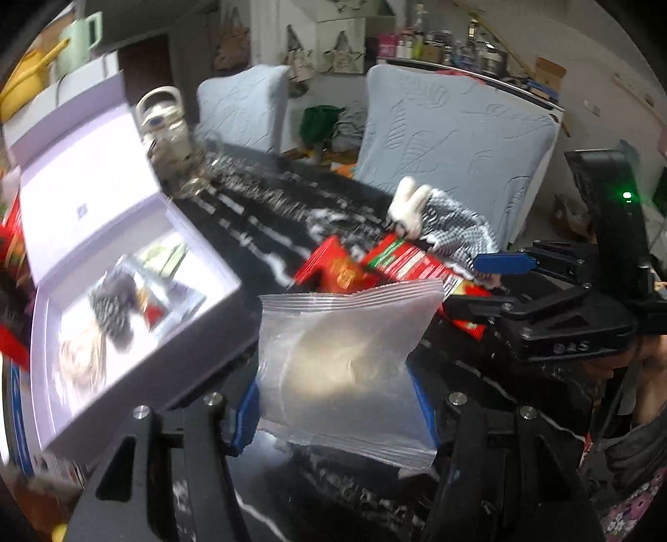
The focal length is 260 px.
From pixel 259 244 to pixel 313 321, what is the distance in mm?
186

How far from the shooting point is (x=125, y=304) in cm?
18.8

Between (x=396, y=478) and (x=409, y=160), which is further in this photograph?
(x=409, y=160)

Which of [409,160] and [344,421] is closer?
[344,421]

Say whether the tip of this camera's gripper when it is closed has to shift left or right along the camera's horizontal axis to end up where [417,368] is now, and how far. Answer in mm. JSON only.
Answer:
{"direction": "right", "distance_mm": 36}

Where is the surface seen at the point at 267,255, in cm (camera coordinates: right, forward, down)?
(-6.7, 25.8, -2.8)

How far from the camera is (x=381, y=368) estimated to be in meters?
0.103

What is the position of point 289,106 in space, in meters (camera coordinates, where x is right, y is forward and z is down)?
(-0.348, 1.708, -1.426)

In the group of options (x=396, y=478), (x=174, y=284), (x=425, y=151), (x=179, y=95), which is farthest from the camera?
(x=425, y=151)

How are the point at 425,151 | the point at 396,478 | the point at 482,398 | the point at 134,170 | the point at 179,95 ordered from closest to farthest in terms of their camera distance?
the point at 396,478 → the point at 482,398 → the point at 134,170 → the point at 179,95 → the point at 425,151

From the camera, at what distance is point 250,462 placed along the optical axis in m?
0.129

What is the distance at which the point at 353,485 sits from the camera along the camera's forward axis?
12.1 cm

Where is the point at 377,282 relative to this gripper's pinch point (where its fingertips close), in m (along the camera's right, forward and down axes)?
(0.037, 0.074, -0.034)

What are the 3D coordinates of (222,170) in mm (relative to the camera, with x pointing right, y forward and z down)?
(-208, 421, -212)

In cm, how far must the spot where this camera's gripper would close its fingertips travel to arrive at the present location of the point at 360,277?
8.3

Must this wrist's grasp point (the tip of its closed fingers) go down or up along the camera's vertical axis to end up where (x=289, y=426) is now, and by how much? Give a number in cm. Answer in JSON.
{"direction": "down", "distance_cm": 2.3}

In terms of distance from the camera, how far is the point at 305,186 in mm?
362

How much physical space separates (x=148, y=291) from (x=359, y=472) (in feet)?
0.696

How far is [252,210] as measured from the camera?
316mm

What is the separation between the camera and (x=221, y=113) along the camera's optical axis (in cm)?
58.7

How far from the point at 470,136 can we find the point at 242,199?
1.523 ft

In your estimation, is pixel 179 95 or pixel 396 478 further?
pixel 179 95

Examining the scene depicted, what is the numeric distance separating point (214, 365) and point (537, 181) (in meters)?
1.603

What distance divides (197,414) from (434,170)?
0.568 meters

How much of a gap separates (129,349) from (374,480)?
22.6cm

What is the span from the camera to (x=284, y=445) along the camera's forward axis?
5.50 inches

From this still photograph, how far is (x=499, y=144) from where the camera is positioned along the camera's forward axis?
383 millimetres
